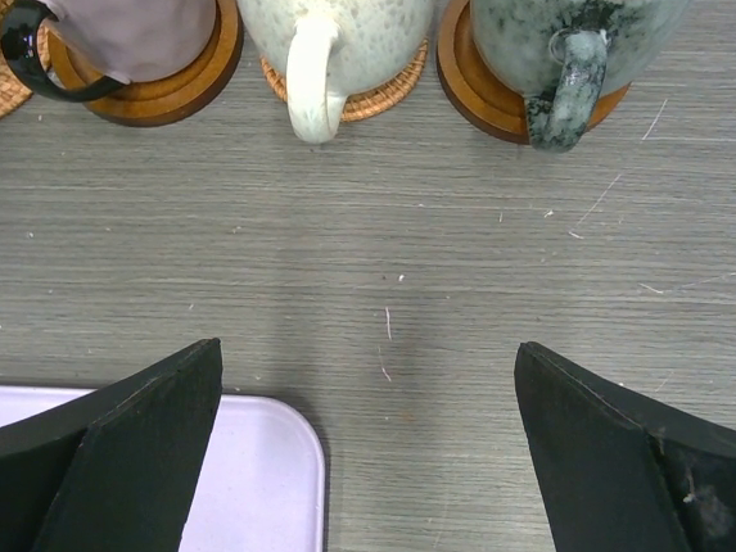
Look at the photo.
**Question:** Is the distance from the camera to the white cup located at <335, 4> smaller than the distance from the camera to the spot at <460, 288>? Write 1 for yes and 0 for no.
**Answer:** 1

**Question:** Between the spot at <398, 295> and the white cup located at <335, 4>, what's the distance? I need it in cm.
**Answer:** ~13.8 cm

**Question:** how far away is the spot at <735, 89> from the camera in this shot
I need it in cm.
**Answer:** ~27.9 cm

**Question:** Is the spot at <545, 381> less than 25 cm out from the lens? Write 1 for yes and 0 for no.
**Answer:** 1

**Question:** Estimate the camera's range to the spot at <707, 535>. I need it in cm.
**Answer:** ~6.3 cm

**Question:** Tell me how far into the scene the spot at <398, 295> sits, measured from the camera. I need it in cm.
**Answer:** ~26.6 cm

